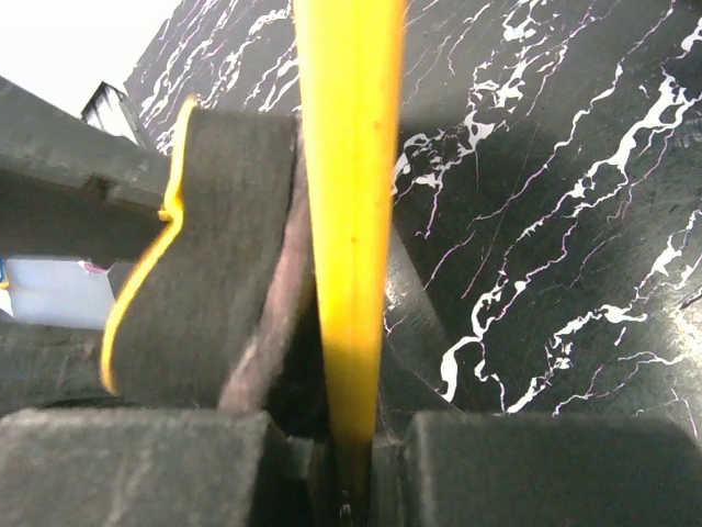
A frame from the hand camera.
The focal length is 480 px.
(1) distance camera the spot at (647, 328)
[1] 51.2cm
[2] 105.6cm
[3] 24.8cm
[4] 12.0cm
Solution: 3
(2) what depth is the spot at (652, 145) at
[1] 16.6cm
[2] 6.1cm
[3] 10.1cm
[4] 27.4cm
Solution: 4
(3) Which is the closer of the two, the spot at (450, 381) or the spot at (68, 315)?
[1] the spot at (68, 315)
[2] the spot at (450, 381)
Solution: 2
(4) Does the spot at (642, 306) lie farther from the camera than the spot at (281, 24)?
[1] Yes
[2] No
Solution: 2
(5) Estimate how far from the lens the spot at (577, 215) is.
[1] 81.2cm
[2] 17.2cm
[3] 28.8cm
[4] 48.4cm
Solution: 3
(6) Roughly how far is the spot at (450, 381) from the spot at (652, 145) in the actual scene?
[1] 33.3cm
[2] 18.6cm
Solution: 2
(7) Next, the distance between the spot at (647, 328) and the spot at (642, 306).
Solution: 1.2cm
